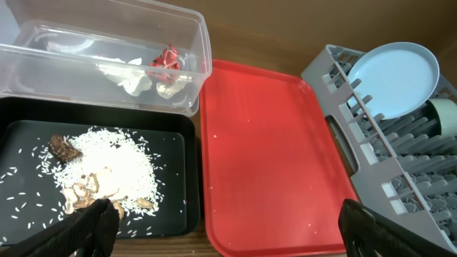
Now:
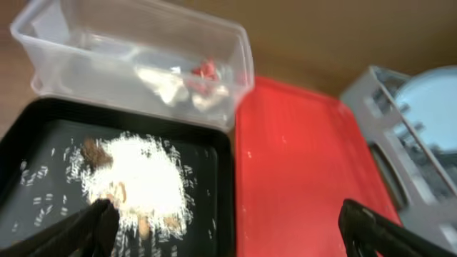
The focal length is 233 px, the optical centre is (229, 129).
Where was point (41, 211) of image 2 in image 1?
[16, 209]
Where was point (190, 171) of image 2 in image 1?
[159, 158]
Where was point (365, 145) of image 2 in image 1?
[324, 120]
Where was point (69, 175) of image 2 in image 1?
[40, 173]
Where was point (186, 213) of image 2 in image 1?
[157, 195]
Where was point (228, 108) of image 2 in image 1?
[191, 94]
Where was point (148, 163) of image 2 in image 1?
[117, 154]
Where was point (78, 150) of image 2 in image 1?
[45, 148]
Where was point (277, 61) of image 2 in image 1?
[240, 43]
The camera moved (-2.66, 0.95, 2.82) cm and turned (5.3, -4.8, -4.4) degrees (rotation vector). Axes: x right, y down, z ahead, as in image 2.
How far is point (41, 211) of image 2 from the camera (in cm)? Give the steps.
In image 1: (16, 209)
Lens distortion: small
With the camera's turn undone = (16, 209) rotated by (-5.3, 4.8, 4.4) degrees = (37, 212)
Shift in x = 37 - 41 = -4 px, too small to triangulate
Depth ≈ 25.3 cm
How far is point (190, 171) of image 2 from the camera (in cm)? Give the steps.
In image 1: (159, 158)
Lens distortion: small
With the camera's turn undone = (159, 158) rotated by (-5.3, 4.8, 4.4) degrees = (176, 175)
Shift in x = 176 - 190 = -14 px
Pixels from centre = 176 - 229 = -53 px
Depth = (focal length × move right - pixels from centre × move ahead) / shift = (233 × (-2.66) - (-53) × 2.82) / (-14) = (-619.78 - (-149.46)) / (-14) = -470.32 / (-14) = 33.6 cm
